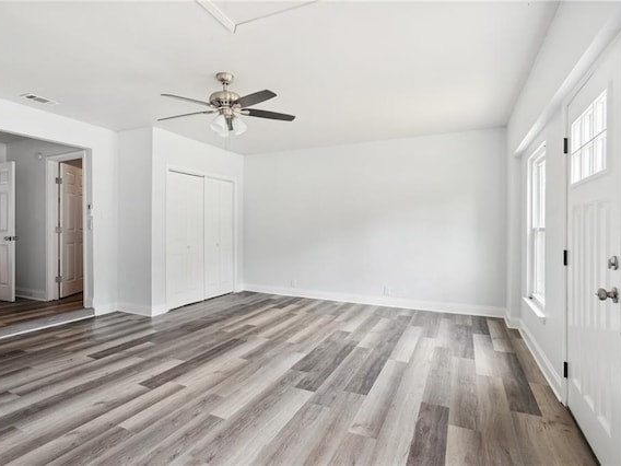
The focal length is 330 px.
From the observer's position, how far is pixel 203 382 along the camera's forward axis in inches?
103

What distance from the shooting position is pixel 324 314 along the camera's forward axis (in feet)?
15.6

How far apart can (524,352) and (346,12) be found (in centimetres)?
342

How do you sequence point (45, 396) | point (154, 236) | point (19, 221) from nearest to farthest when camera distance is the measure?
1. point (45, 396)
2. point (154, 236)
3. point (19, 221)

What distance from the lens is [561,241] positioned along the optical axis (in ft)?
7.93

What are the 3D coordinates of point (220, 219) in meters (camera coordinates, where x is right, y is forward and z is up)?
(-1.64, 5.91, 0.25)

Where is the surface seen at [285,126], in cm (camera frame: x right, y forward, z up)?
(-35, 453, 146)

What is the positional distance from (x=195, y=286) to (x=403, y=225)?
3.49m

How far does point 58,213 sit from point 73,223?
34 cm

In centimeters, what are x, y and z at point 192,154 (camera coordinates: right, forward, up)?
(-189, 522, 125)

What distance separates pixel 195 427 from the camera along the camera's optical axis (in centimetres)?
202

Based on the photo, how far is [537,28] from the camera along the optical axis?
7.74 ft

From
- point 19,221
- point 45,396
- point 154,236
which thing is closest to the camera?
point 45,396

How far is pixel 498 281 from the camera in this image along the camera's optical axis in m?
4.67

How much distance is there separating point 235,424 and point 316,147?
458cm

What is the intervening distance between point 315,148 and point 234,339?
3536 mm

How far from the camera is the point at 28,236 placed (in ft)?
17.8

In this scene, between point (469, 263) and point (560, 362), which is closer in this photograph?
point (560, 362)

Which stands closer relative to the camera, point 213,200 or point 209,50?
point 209,50

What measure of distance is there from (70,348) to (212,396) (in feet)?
6.35

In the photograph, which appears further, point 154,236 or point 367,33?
point 154,236

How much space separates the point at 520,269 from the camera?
13.5 ft

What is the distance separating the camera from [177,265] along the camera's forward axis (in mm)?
5028
